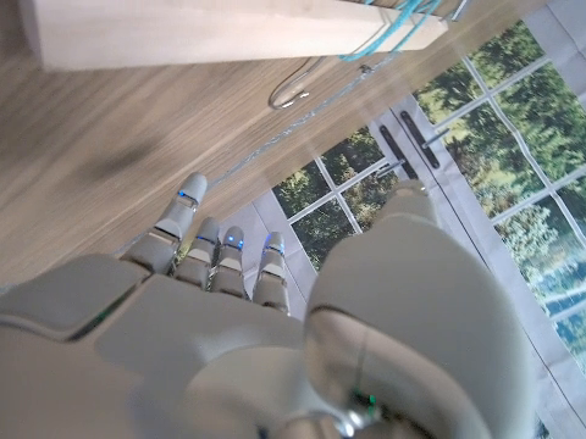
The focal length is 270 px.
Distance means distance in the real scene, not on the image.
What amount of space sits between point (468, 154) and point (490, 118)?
7.2 cm

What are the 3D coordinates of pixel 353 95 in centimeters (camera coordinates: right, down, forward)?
(7.0, -13.8, 34.2)

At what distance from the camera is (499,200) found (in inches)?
21.91

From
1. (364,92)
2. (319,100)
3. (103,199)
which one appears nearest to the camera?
(103,199)

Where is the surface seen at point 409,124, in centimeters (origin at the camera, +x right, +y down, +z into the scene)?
(22.0, -16.9, 56.5)

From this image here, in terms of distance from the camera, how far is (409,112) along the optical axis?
0.567 meters

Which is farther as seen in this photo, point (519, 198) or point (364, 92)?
point (519, 198)

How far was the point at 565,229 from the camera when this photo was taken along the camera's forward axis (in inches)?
21.77

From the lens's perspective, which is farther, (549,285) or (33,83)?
(549,285)

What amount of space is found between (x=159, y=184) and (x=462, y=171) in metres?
0.547

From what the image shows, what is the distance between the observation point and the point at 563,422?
539 millimetres

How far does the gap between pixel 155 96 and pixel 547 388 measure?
0.742m

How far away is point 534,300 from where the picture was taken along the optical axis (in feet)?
1.802

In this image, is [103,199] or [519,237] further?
[519,237]

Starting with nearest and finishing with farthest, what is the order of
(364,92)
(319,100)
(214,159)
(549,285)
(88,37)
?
(88,37) < (214,159) < (319,100) < (364,92) < (549,285)

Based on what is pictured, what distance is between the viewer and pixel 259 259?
0.555m

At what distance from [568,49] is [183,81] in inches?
28.86

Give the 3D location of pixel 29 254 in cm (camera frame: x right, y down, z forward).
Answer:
(-21.2, 2.6, 19.0)

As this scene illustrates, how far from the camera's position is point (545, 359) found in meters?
0.545

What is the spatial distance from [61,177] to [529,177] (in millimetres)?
697

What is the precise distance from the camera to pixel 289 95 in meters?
0.231

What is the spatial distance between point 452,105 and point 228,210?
0.464m

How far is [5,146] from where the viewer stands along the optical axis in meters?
0.097
